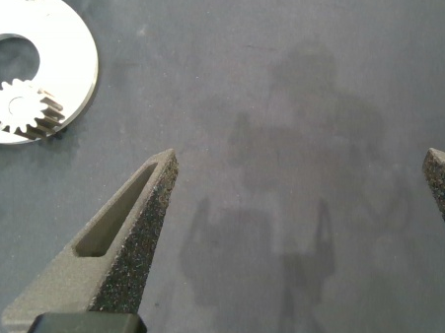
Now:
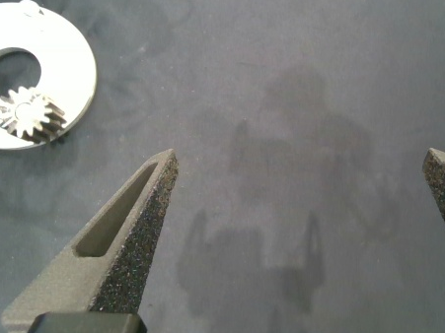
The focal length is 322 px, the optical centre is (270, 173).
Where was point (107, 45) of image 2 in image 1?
[103, 29]
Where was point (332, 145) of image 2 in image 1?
[346, 134]
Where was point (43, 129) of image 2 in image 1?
[38, 126]
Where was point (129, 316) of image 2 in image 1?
on the gripper
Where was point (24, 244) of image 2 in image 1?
[24, 242]
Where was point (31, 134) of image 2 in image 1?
[24, 131]
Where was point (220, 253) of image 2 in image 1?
[228, 250]
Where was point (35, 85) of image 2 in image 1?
[32, 75]
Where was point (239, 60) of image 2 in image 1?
[246, 43]
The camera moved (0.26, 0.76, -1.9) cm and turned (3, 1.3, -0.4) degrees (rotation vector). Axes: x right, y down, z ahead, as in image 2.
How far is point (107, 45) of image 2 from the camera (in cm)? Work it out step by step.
In image 1: (103, 29)
Lens distortion: small
Without the rotation = (103, 29) rotated by (-3, -1.3, 0.4) degrees = (98, 46)
Parallax in x = 98 − 107 = -9 px, too small to triangulate
Estimated depth ≈ 30.6 cm
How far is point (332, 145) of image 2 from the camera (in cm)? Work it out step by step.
In image 1: (346, 134)
Lens distortion: small
Without the rotation = (346, 134) rotated by (-3, -1.3, 0.4) degrees = (338, 152)
Parallax in y = 152 − 145 = 7 px, too small to triangulate
Estimated depth ≈ 31.6 cm
